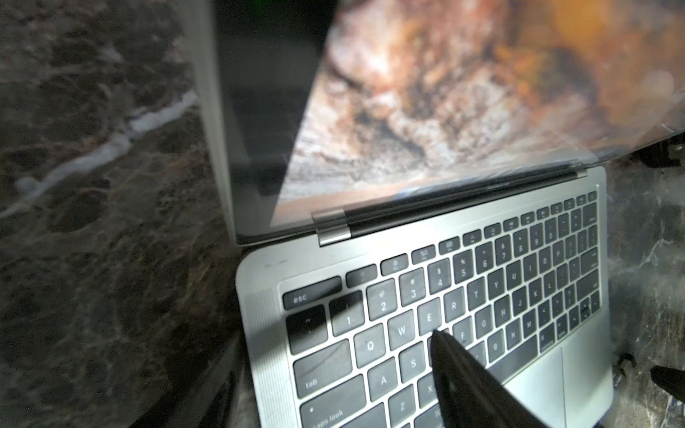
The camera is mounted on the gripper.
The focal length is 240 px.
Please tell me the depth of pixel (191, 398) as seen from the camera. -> It's roughly 6.5 centimetres from the lens.
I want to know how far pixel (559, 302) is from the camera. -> Depth: 18.7 centimetres.
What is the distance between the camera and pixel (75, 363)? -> I'd say 7.7 centimetres.
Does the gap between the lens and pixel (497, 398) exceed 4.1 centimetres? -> yes
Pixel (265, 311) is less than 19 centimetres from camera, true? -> yes
